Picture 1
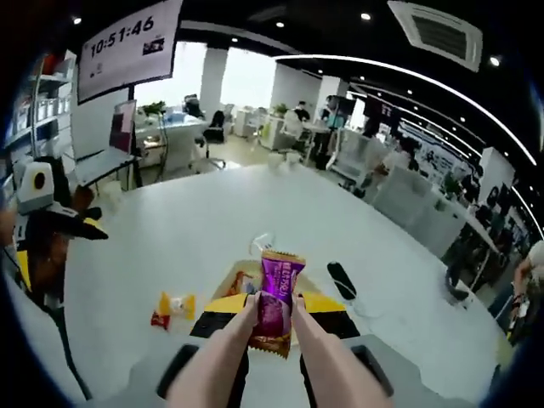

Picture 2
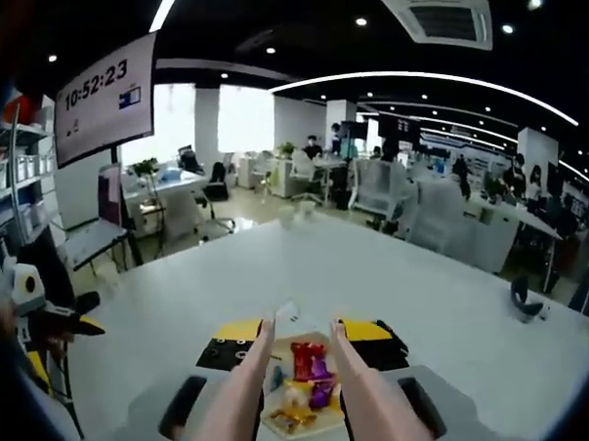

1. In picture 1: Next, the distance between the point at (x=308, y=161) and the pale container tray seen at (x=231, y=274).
My estimate is 3546 millimetres.
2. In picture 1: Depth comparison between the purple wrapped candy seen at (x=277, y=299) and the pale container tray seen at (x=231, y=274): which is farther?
The pale container tray is the more distant one.
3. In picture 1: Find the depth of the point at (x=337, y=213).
The camera is 682 millimetres from the point at (x=337, y=213).
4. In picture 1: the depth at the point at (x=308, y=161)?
3610 millimetres.
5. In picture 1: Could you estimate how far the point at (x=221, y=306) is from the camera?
Approximately 86 millimetres.
